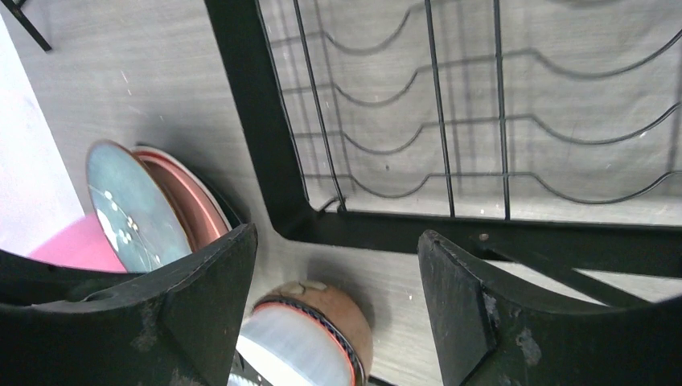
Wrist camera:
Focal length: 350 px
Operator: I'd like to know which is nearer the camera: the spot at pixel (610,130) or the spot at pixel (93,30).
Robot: the spot at pixel (610,130)
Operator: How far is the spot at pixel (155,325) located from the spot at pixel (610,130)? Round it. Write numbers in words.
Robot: twenty-four centimetres
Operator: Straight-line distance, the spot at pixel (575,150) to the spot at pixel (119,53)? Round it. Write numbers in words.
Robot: forty-five centimetres
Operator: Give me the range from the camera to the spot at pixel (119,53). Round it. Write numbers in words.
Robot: thirty-nine centimetres
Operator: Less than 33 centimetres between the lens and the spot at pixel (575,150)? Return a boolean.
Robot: true
